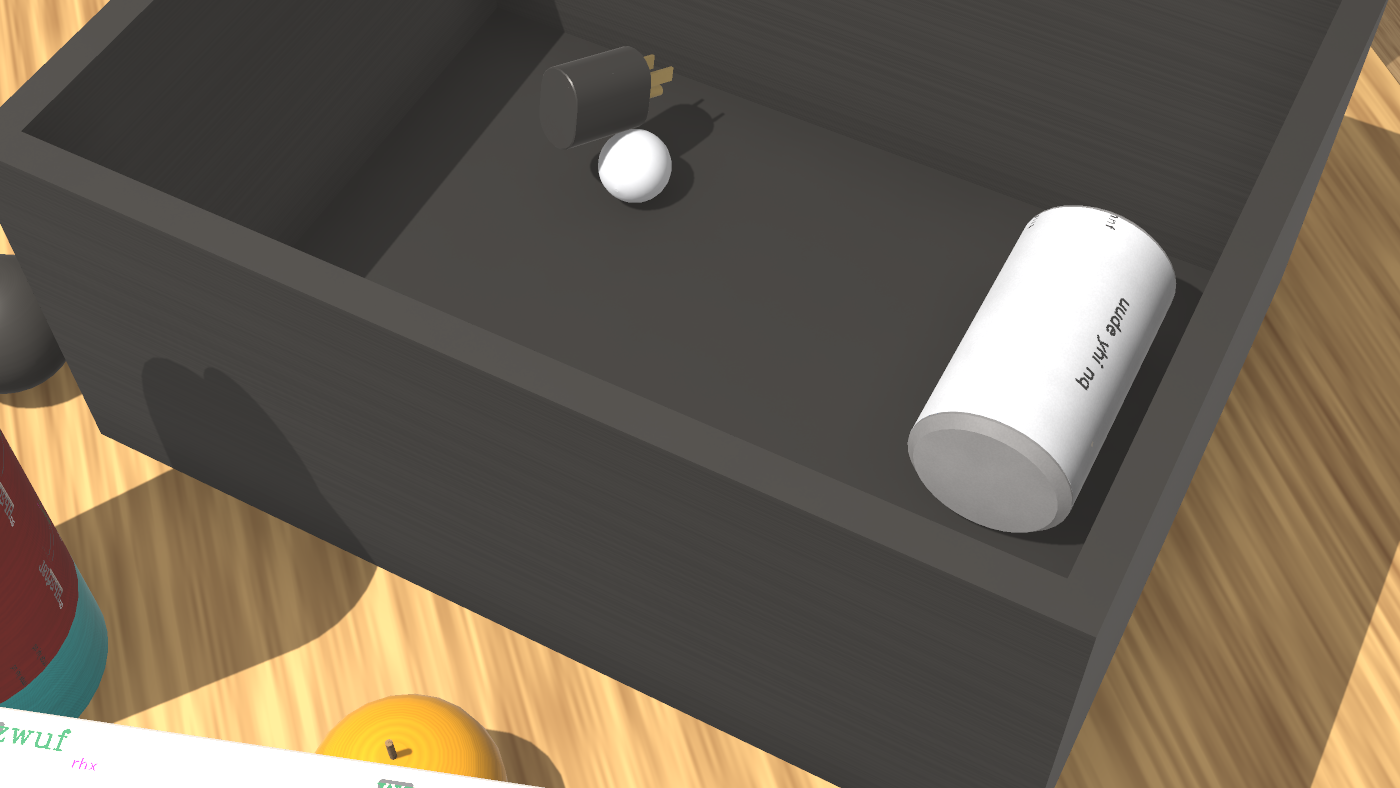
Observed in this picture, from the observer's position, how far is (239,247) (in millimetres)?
590

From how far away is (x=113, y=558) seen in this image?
721 mm

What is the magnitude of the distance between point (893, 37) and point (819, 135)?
75 millimetres

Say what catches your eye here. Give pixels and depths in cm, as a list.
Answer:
- plug (598, 96): 77.8 cm
- ball (634, 165): 79.7 cm

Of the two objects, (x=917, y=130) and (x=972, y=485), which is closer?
(x=972, y=485)

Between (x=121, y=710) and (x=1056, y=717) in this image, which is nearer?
(x=1056, y=717)

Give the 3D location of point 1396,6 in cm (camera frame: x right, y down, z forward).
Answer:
(73.5, -40.9, 196.0)

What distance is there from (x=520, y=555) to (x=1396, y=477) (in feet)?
1.153

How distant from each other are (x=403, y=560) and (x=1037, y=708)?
26.2 centimetres

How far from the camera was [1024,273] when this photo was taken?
71.9 centimetres

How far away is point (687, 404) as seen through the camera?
0.758m

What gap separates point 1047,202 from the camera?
813 mm

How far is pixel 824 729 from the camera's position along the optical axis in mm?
633

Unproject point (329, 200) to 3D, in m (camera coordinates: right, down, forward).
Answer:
(-0.164, -0.086, 0.822)

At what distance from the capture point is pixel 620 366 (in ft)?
2.524

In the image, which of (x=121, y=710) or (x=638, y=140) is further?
(x=638, y=140)

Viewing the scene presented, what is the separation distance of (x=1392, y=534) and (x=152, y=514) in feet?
1.592

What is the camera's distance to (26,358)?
73.5 centimetres
